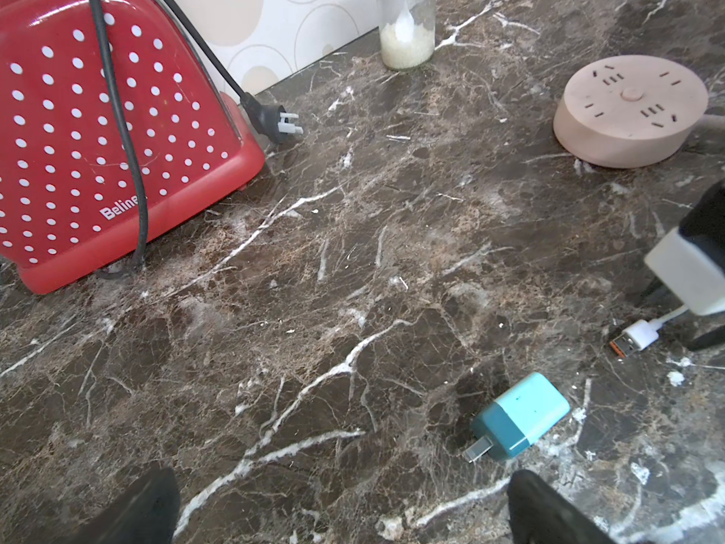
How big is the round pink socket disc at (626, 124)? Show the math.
True size ≈ 10.6 cm
Edges: (612, 167), (649, 55)
Apparent size = sqrt((649 - 612)^2 + (167 - 55)^2) = 118 px
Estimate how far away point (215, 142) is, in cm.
32.8
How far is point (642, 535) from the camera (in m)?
0.188
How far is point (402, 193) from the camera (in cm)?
32.9
